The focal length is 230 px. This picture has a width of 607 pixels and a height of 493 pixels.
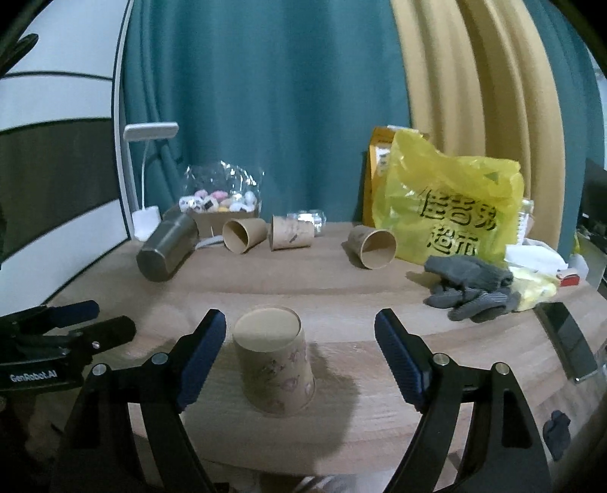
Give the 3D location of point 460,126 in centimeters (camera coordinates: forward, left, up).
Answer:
(48.3, -45.3, 34.9)

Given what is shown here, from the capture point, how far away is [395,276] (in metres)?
0.369

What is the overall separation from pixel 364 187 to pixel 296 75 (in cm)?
35.7

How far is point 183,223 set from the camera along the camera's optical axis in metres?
0.432

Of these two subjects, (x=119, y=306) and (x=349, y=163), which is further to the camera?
(x=349, y=163)

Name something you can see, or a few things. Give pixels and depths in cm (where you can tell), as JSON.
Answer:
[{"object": "printed brown paper cup", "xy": [275, 360], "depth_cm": 14.4}, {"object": "grey metal tumbler", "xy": [167, 247], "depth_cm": 36.4}, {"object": "snack box", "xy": [220, 209], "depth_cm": 54.3}, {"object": "yellow plastic bag", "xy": [448, 205], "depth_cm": 37.4}, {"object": "phone", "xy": [565, 341]}, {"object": "wooden table", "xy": [342, 288], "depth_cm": 34.5}]

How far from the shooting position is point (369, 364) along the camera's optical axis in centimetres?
21.3

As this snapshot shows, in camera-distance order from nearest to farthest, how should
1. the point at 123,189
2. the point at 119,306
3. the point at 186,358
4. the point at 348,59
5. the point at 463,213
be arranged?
1. the point at 186,358
2. the point at 119,306
3. the point at 463,213
4. the point at 348,59
5. the point at 123,189

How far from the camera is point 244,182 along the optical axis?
57.9cm

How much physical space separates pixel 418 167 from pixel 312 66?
14.83 inches

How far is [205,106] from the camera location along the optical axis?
507 mm

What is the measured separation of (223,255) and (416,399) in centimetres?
45.5

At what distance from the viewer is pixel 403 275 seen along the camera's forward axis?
36.8 cm

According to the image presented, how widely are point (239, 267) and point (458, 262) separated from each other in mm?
366

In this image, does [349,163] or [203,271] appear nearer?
[203,271]

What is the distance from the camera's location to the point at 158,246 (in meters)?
0.348

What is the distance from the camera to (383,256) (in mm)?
409

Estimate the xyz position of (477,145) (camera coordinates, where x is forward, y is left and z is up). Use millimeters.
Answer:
(503, -529, 308)
